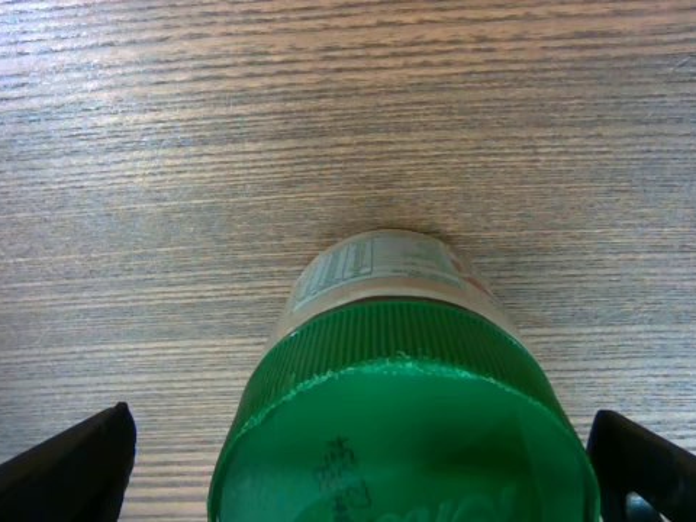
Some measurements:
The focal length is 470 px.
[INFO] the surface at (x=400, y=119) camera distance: 13.8 cm
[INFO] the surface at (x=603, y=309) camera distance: 15.1 cm
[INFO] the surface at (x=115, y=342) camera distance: 16.7 cm
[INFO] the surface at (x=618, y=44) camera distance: 12.8 cm
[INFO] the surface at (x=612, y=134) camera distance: 13.5 cm
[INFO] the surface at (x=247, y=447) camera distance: 7.6 cm
